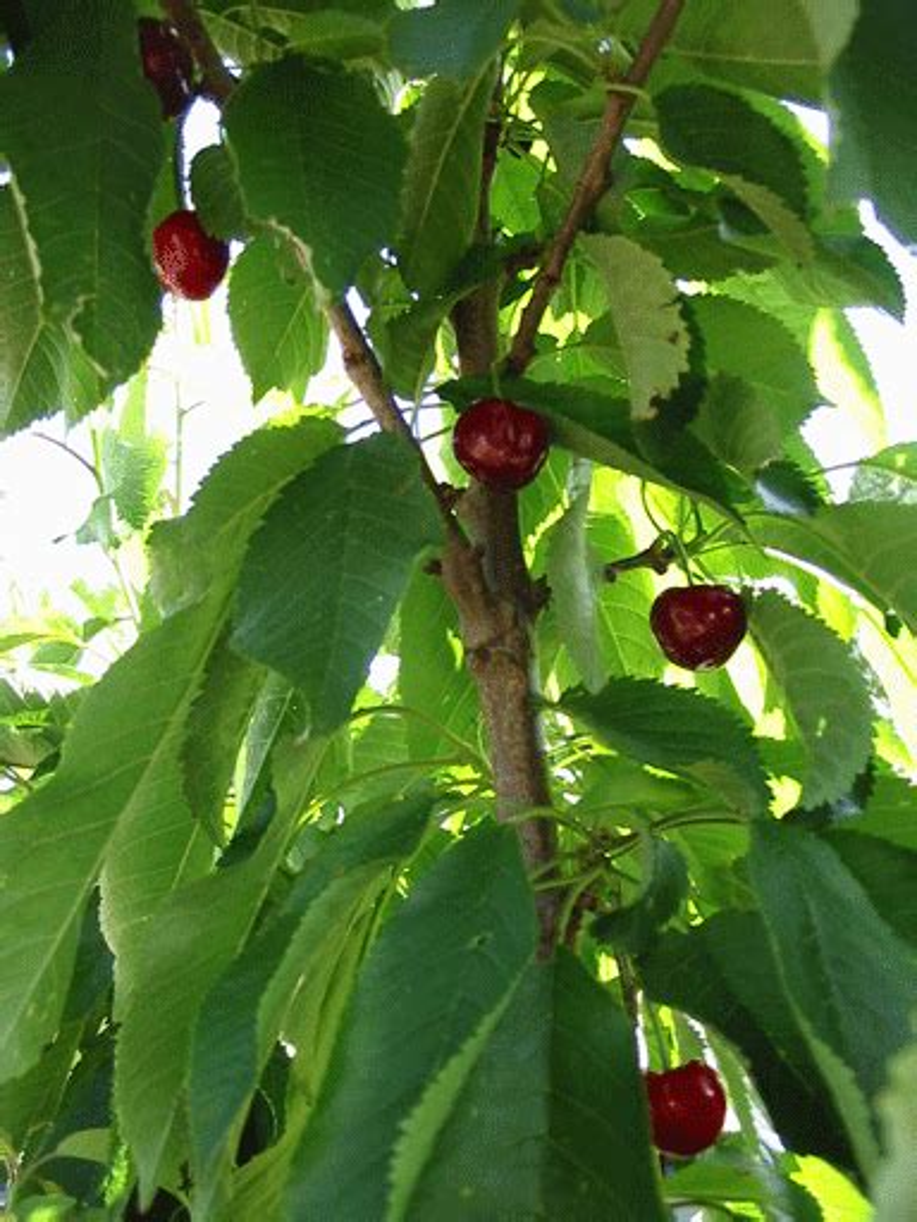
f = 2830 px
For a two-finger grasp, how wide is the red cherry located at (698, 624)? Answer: The estimated width of the red cherry located at (698, 624) is 2.3 centimeters.
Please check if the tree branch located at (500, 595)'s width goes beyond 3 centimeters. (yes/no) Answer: No
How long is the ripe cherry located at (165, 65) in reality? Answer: The longest measurement of the ripe cherry located at (165, 65) is around 2.4 centimeters.
